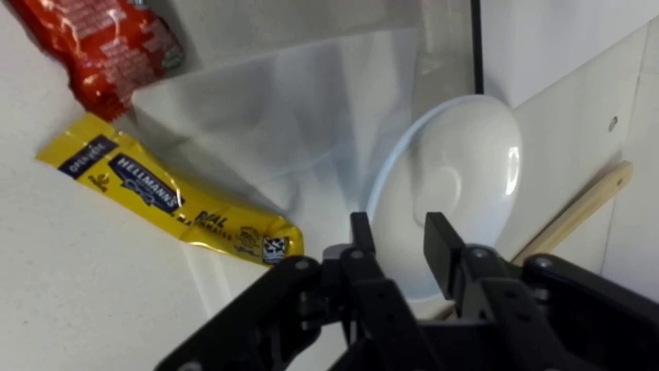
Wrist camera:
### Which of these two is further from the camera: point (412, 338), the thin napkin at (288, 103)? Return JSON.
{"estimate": "thin napkin at (288, 103)"}

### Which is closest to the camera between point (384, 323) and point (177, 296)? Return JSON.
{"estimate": "point (384, 323)"}

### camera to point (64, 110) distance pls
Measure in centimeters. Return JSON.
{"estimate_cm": 11.2}

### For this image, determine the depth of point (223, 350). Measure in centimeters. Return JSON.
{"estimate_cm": 8.5}

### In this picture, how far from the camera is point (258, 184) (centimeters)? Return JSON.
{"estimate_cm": 15.6}

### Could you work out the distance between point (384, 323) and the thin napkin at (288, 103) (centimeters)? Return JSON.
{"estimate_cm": 9.5}

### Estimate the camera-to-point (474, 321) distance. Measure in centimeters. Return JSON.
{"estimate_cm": 9.8}

